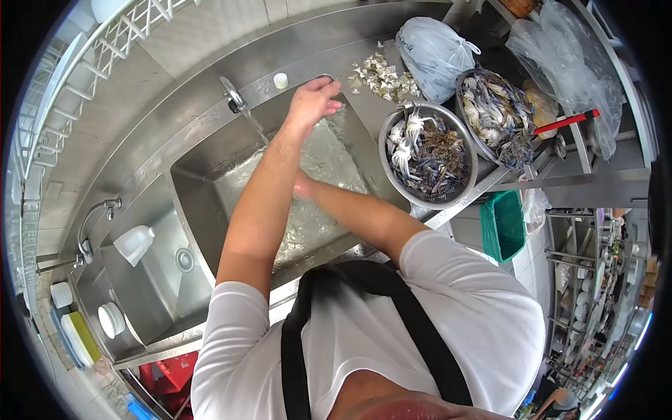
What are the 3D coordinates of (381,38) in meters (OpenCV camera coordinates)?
(0.165, -0.626, 0.586)

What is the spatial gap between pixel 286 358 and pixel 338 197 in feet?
1.066

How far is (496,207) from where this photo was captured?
1101mm

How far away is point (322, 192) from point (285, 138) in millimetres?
170

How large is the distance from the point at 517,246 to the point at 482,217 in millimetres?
473

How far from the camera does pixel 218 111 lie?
553 mm

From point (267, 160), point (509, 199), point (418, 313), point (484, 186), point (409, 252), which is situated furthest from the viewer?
point (509, 199)

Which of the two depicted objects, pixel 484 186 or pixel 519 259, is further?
pixel 519 259

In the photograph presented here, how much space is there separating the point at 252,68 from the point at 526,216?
5.011 ft

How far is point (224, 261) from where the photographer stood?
0.896 ft

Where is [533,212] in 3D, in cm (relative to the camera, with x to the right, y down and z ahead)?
(120.1, 1.1, 89.1)

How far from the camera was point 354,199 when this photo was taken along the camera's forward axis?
42.1 cm

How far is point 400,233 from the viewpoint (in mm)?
343

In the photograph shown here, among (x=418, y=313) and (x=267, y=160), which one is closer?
(x=418, y=313)

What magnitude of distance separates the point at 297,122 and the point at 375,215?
0.212 metres

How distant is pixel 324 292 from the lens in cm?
32.1

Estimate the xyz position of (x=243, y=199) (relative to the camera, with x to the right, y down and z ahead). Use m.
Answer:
(-0.141, -0.018, 0.306)

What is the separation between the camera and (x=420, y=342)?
158 mm

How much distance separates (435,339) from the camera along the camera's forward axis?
15.3cm

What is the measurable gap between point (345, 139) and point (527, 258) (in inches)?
88.03

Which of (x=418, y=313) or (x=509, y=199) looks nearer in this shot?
(x=418, y=313)

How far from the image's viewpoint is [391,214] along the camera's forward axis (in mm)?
363

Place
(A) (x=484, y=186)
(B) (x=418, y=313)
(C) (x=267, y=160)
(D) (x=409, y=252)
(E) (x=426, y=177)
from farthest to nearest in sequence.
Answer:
(A) (x=484, y=186), (E) (x=426, y=177), (C) (x=267, y=160), (D) (x=409, y=252), (B) (x=418, y=313)
